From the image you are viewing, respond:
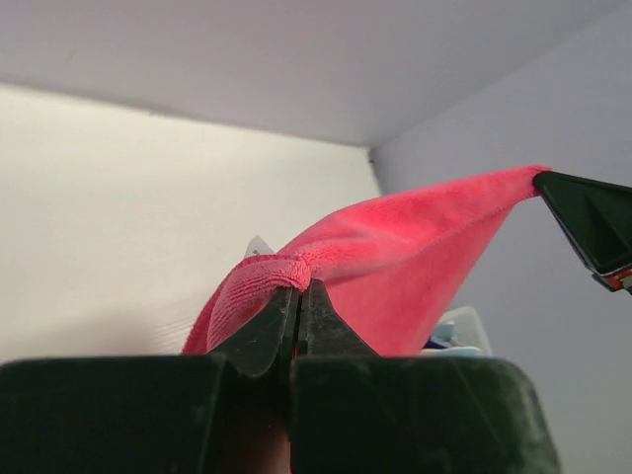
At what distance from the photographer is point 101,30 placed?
0.36 meters

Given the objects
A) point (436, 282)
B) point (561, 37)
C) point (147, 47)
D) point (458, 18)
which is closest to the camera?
point (436, 282)

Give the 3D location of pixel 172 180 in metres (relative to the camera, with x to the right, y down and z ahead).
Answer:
(-0.191, -0.081, 0.501)

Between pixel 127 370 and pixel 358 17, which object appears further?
pixel 358 17

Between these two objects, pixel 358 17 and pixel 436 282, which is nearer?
pixel 436 282

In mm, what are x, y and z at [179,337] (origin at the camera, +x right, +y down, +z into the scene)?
(-160, 108, 440)

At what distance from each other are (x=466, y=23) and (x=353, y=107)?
21.6 cm

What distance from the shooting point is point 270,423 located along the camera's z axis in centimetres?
5.7

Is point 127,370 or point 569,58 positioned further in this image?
point 569,58

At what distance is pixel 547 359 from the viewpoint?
734 millimetres

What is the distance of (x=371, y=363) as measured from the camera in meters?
0.03

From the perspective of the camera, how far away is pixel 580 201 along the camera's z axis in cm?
27.7

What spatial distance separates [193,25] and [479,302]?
2.338ft

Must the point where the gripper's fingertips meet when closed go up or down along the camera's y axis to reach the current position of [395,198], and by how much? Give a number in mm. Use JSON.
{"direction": "up", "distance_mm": 44}

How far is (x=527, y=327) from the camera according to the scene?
75.0 centimetres

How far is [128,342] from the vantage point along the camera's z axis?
39.9 cm

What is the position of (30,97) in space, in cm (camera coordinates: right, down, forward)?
(-30.8, -15.5, 40.8)

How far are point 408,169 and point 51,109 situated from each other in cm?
67.8

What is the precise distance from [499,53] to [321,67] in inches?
13.05

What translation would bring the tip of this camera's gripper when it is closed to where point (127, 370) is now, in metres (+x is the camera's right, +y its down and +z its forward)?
(-0.011, -0.005, -0.116)

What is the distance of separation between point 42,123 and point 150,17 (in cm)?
16.7

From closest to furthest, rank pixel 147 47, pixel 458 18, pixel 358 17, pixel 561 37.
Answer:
pixel 147 47, pixel 358 17, pixel 458 18, pixel 561 37

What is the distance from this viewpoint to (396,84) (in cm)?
64.3

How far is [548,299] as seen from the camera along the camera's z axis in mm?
722

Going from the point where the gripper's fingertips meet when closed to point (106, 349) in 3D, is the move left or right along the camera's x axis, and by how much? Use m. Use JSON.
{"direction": "left", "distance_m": 0.206}

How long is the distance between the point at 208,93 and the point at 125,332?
316 millimetres

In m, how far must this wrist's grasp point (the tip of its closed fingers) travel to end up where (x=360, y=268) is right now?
0.05
